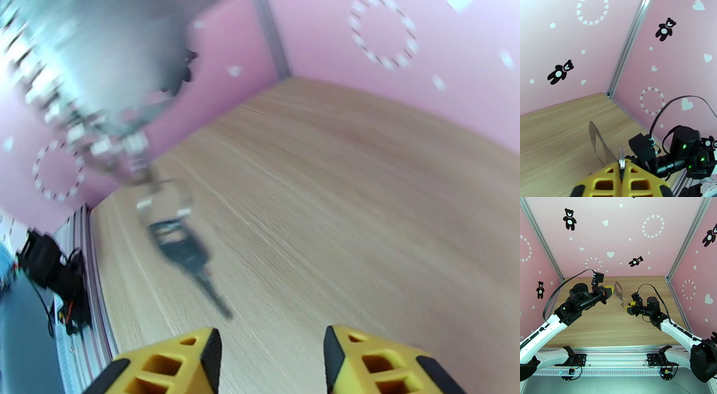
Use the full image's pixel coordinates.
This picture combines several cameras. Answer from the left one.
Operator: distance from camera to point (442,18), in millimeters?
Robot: Around 308 mm
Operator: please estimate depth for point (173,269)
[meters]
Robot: Around 0.38 m
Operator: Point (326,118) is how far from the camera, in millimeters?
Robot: Around 540 mm
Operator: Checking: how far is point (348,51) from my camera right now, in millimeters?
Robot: Around 561 mm
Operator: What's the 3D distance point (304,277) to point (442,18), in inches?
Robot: Around 19 in
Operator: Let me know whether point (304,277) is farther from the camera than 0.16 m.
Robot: Yes
